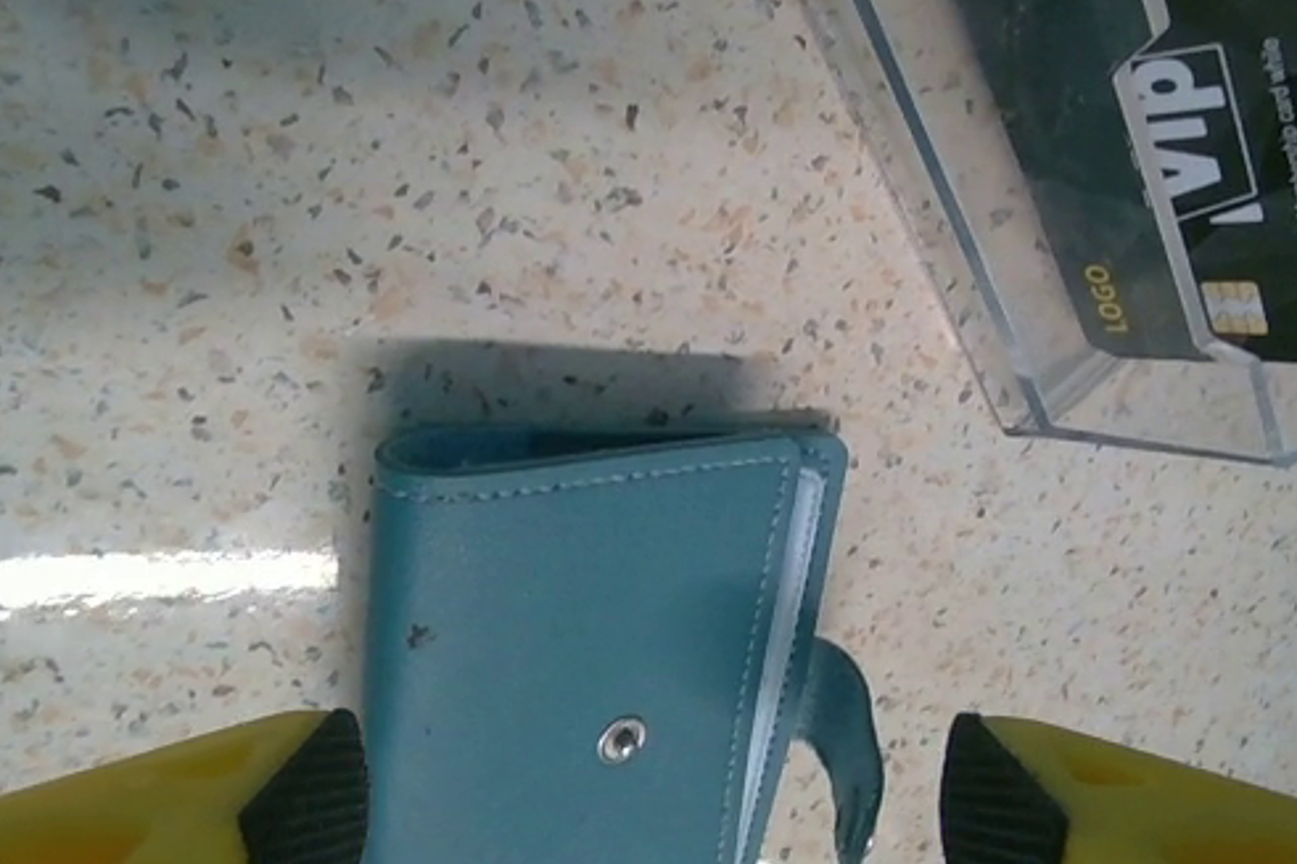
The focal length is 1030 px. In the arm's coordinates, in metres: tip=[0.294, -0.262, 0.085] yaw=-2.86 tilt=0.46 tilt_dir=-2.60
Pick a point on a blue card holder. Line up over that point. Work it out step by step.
Blue card holder: pixel (595, 659)
Going straight down, the gripper lands at: (484, 514)
Offset right in the image ≈ 0.018 m
Offset up in the image ≈ -0.029 m
Image right, in the arm's axes = (cos(yaw), sin(yaw)) = (cos(-2.86), sin(-2.86)) = (-0.961, -0.278)
Image up, in the arm's axes = (-sin(yaw), cos(yaw)) = (0.278, -0.961)
Move = offset right × image right + offset up × image up = 0.018 × (-0.961, -0.278) + (-0.029) × (0.278, -0.961) = (-0.025, 0.023) m
Target = tip + move = (0.294, -0.262) + (-0.025, 0.023) = (0.269, -0.239) m
Distance to move = √((-0.025)² + 0.023²) = 0.034 m
Lined up before the move (within 0.02 m)? 0.034 ≥ 0.02, so no
